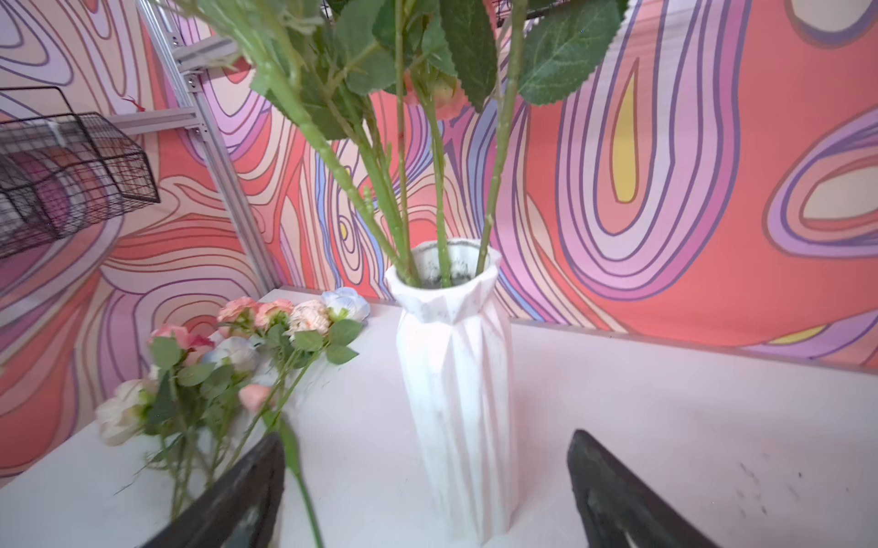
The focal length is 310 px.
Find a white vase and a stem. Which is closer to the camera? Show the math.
White vase: pixel (452, 335), depth ≈ 17.6 cm
Stem: pixel (516, 21), depth ≈ 11.0 cm
Compare the depths: 11.0 < 17.6
Closer: stem
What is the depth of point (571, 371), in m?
0.403
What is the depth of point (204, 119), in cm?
62.2
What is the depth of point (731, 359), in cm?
37.9
